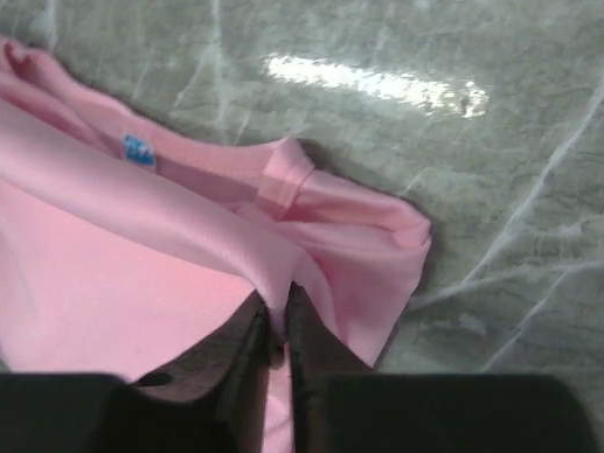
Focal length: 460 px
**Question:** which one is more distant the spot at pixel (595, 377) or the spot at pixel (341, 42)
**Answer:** spot at pixel (341, 42)

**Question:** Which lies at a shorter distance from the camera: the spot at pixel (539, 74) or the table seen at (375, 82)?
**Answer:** spot at pixel (539, 74)

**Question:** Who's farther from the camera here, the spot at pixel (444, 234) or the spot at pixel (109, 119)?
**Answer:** spot at pixel (109, 119)

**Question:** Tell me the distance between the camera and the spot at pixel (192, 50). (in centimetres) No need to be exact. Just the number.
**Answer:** 19

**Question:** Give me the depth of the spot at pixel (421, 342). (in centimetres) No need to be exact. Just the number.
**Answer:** 16

